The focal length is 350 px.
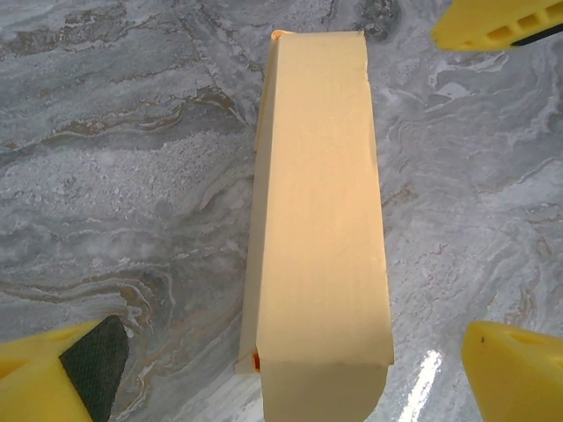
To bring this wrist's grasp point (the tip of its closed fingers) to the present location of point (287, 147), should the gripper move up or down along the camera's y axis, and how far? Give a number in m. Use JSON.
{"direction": "up", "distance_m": 0.060}

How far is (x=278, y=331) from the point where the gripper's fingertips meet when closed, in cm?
1.3

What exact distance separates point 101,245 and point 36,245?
0.118 feet

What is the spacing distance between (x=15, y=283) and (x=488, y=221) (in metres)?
0.321

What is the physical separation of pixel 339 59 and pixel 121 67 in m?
0.197

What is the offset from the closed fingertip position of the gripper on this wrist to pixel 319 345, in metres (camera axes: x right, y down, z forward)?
(0.009, 0.005, 0.011)

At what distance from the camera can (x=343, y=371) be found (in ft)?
0.339

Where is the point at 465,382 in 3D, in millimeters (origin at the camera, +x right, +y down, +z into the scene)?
(111, 106, 210)

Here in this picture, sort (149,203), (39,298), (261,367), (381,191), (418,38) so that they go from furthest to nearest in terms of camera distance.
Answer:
(418,38), (381,191), (149,203), (39,298), (261,367)

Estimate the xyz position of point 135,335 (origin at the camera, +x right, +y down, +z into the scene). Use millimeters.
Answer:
(-84, 69, 191)

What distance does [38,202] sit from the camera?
0.213m

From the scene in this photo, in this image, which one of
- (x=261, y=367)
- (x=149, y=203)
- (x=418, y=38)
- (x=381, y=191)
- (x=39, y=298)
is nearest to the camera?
(x=261, y=367)

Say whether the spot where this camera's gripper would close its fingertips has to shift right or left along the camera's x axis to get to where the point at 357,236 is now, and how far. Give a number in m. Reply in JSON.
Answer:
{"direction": "right", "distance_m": 0.023}

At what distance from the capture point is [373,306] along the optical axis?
10.8 centimetres

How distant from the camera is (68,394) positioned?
0.072m

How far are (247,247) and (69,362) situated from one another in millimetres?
154

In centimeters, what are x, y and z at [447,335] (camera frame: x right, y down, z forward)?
(10.4, 8.0, 22.2)

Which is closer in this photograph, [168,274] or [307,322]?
[307,322]

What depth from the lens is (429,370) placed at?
21.0 cm

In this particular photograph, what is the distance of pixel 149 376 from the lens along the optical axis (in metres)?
0.183

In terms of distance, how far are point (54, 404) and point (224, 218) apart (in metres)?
0.166

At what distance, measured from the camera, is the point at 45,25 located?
10.84 inches

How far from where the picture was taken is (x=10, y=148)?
0.225 metres

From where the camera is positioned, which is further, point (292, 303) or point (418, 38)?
point (418, 38)

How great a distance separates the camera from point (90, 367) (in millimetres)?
79

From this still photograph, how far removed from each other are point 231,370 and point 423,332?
0.122 meters

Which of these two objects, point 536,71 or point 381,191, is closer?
point 381,191
